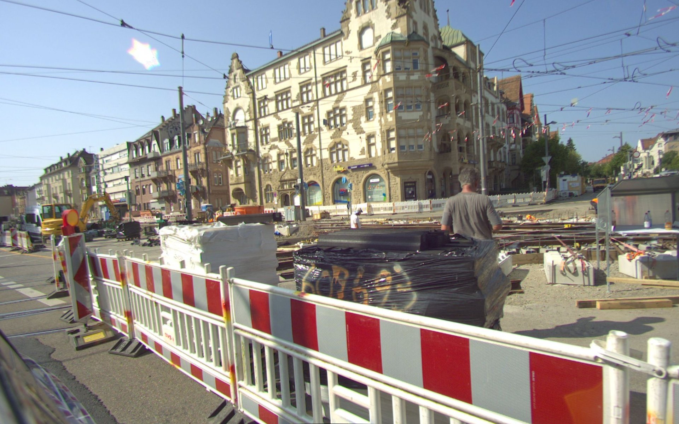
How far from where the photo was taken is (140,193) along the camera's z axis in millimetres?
69765

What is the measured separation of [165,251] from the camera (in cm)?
1490

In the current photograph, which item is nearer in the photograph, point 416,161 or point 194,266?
point 194,266

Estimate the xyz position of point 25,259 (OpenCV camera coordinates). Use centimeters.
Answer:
(-1436, 223, 1644)

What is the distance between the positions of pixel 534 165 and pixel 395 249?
2044 inches

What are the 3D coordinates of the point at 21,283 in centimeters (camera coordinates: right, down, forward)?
(-811, 185, 914)

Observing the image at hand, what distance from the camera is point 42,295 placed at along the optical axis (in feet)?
24.7

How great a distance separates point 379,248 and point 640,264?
6249 millimetres

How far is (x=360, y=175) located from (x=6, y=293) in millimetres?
30399

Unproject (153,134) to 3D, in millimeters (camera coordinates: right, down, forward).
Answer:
(-33277, -13610, 64926)

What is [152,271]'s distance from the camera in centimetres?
959

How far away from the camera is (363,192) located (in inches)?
1430

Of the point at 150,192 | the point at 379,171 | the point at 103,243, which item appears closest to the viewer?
the point at 103,243

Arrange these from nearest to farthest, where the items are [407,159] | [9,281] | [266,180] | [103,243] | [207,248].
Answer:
1. [9,281]
2. [207,248]
3. [103,243]
4. [407,159]
5. [266,180]

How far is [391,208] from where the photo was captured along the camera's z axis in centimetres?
3140

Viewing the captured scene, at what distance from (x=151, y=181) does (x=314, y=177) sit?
3961cm

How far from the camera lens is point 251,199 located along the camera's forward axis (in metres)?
47.4

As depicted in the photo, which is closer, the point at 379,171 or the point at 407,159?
the point at 407,159

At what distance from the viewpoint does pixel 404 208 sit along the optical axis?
3117cm

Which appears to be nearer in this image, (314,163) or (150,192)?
(314,163)

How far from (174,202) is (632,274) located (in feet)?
209

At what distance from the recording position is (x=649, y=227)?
22.0 ft

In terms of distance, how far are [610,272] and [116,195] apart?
89418mm
